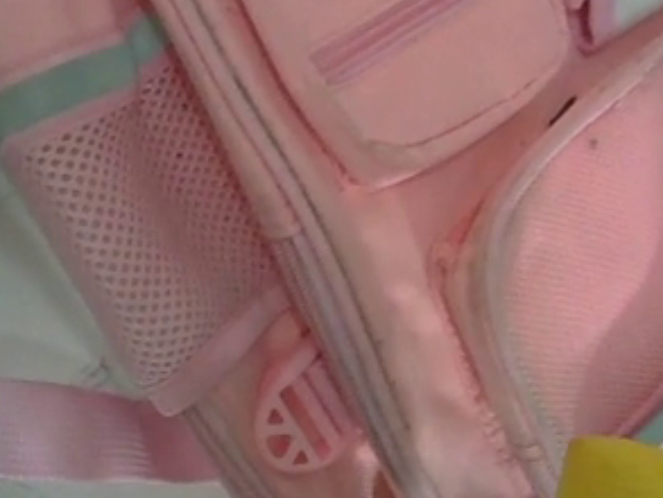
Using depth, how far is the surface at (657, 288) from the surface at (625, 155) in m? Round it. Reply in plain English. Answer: 0.04 metres
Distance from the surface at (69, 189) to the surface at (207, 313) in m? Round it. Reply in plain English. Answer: 0.05 metres or so.
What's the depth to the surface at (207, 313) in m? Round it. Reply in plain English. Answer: About 0.23 metres from the camera.
